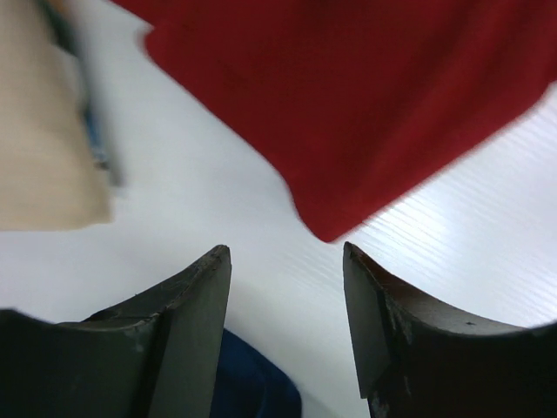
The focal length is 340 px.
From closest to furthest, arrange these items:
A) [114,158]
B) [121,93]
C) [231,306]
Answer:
1. [121,93]
2. [114,158]
3. [231,306]

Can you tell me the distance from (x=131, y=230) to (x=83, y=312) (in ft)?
0.479

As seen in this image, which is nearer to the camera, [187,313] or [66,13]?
[187,313]

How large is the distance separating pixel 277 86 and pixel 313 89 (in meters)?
0.018

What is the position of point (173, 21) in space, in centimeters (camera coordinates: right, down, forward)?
(-5.2, -9.0, 16.1)

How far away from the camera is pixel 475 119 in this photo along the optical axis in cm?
15.3

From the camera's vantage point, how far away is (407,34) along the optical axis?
0.475 feet

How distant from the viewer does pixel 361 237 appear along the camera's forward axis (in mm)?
202

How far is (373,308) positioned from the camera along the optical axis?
94 millimetres

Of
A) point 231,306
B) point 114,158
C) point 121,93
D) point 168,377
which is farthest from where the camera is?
point 231,306

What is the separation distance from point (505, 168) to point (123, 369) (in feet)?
0.576

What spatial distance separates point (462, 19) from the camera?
13.7 cm

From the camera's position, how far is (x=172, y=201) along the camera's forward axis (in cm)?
23.0

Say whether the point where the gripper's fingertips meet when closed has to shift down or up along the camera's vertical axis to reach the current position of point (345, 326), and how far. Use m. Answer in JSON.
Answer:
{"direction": "down", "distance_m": 0.064}

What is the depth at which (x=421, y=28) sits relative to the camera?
0.142 meters

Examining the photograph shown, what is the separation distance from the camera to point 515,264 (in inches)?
7.20

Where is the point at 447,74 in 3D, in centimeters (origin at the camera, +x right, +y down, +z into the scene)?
(7.2, -5.9, 14.8)

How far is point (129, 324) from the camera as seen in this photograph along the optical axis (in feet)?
0.208

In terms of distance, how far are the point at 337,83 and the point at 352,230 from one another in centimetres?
8.2

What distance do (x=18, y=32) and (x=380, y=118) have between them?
0.171 m

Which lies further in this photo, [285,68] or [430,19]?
[285,68]

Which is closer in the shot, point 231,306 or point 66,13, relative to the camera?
point 66,13

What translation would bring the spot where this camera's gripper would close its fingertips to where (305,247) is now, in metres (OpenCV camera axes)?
(0.013, 0.005, 0.069)

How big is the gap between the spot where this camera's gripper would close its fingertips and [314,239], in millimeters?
66

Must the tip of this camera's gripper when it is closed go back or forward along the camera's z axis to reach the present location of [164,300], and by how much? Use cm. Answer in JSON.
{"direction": "back", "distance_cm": 6.4}

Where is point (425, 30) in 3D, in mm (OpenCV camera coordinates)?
(60, -76, 143)
